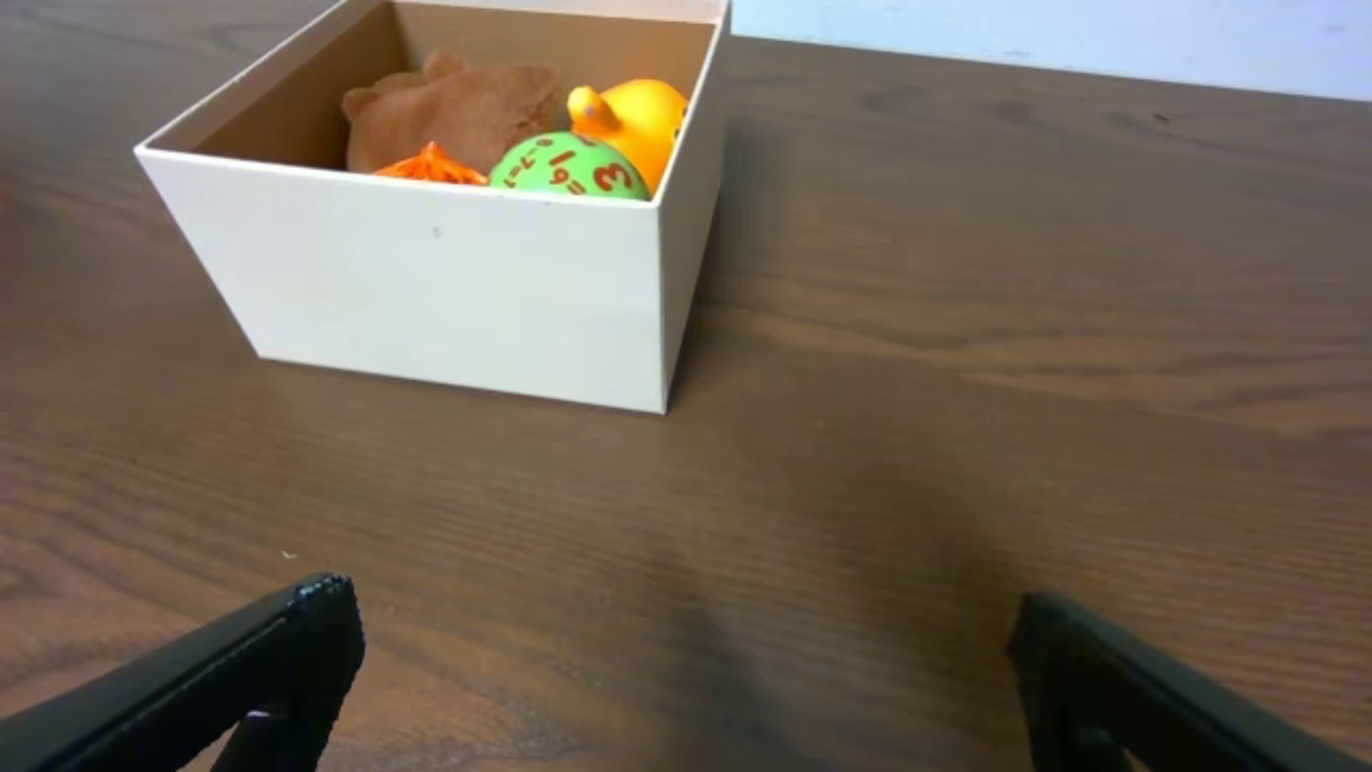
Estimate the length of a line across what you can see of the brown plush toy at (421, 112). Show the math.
True size ≈ 9.7 cm
Edges: (344, 112), (554, 112)
Size in pixels = 554 − 344 = 210 px
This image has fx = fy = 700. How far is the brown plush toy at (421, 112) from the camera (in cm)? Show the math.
Distance from the camera = focal length × true size / size in pixels = 700 × 9.7 / 210 = 32.3 cm
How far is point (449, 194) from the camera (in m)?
0.220
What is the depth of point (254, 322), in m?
0.290
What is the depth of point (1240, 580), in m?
0.241
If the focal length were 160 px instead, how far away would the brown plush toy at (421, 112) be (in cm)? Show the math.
Distance from the camera = focal length × true size / size in pixels = 160 × 9.7 / 210 = 7.4 cm
